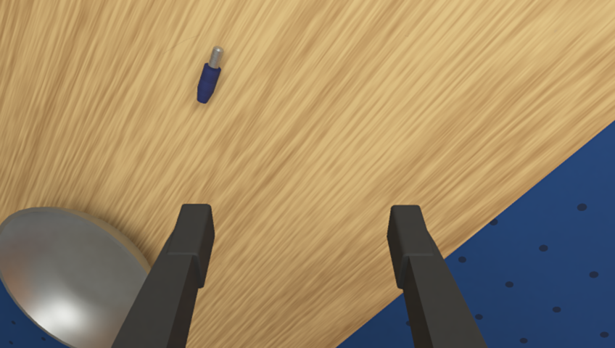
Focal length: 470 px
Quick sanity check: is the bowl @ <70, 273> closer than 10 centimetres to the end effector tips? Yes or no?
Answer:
no
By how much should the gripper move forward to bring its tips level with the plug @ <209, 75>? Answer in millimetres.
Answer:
100 millimetres along the approach axis.
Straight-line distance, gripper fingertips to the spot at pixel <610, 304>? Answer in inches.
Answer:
It's 7.6 inches.
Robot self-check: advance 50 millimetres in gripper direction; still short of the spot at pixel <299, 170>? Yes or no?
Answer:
yes
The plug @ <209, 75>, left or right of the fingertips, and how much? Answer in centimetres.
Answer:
Something like 4.6 centimetres left.
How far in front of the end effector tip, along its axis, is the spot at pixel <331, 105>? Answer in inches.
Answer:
Estimated 3.6 inches.
